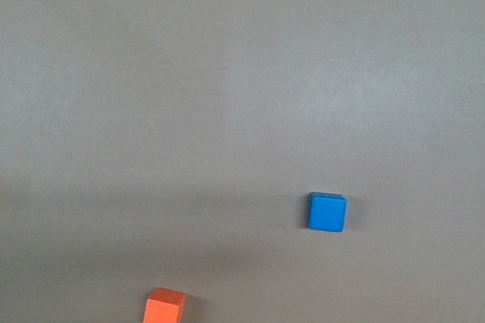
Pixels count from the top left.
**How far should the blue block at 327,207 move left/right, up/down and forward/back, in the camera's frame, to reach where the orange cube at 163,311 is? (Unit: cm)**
24.7 cm left, 16.0 cm down, 3.3 cm forward

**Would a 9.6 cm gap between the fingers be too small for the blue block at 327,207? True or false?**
false

